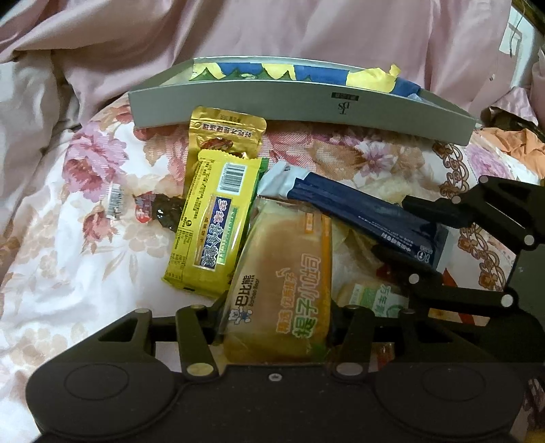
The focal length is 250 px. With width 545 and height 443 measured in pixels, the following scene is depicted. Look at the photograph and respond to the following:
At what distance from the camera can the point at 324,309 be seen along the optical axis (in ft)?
0.35

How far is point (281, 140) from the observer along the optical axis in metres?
0.23

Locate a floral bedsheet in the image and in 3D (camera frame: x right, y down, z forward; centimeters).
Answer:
(68, 239), at (-19.9, 0.4, 18.5)

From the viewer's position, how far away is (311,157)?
24.1 centimetres

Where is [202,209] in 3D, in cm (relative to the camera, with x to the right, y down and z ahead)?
(-5.2, -1.9, 17.8)

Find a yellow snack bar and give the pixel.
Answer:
[215, 228]

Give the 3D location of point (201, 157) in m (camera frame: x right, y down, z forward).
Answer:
(-0.056, -0.059, 0.183)

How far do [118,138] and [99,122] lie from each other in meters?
0.04

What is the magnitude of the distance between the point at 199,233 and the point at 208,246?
0.46 inches

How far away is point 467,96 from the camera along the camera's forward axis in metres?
0.48

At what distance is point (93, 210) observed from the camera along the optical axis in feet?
0.68

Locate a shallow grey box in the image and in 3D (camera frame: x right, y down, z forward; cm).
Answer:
(300, 102), at (2.0, -10.5, 18.2)

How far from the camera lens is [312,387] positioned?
0.178 ft

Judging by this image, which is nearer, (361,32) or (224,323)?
(224,323)

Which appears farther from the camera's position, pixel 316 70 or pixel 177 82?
pixel 316 70

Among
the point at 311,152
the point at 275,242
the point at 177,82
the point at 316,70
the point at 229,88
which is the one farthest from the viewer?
the point at 316,70

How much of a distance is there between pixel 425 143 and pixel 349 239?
157 millimetres

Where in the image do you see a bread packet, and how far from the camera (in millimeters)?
[283,290], 111 millimeters

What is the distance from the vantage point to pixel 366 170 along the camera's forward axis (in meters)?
0.25

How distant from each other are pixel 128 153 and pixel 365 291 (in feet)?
0.85

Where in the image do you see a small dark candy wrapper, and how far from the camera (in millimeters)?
(160,211), 191 millimeters

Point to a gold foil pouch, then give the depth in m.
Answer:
[227,131], 0.187 m

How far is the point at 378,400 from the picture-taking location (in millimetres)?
47
